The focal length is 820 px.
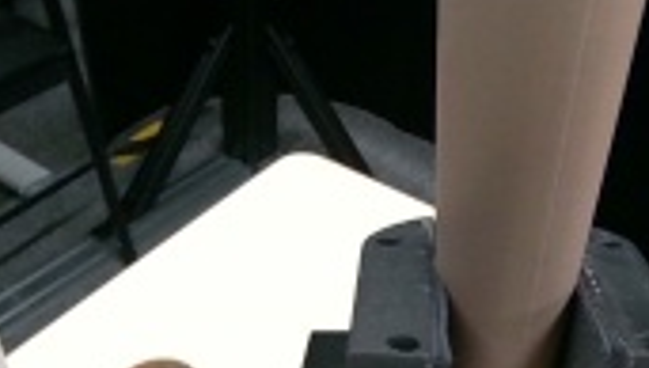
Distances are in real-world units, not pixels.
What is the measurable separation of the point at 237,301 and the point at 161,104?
1179 millimetres

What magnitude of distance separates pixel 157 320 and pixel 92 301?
0.145 feet

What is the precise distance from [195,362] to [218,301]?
2.08 inches

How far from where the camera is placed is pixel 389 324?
0.281 feet

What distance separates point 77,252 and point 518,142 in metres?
1.480

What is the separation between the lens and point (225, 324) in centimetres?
52.1

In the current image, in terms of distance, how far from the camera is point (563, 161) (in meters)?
0.078

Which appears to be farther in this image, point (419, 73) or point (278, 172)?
point (419, 73)

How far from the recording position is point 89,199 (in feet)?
5.242

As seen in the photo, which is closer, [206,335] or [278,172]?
[206,335]

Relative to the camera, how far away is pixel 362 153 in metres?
1.706

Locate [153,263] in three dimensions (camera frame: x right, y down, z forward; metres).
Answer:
(-0.112, 0.054, 0.563)

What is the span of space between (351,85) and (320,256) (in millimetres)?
1118

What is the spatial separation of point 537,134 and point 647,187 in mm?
1377

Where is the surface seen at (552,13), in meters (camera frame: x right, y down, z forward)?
(0.019, -0.014, 0.069)

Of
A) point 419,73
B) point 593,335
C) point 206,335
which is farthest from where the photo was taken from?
point 419,73

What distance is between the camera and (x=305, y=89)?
5.101ft

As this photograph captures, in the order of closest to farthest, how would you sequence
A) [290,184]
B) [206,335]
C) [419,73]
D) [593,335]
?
1. [593,335]
2. [206,335]
3. [290,184]
4. [419,73]

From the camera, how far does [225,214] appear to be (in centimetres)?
60.9

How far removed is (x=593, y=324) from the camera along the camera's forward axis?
0.278 ft

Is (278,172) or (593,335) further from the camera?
(278,172)

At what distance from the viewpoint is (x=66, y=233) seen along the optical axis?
1.519 metres

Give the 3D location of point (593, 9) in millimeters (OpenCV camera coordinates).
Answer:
(23, -15, 69)
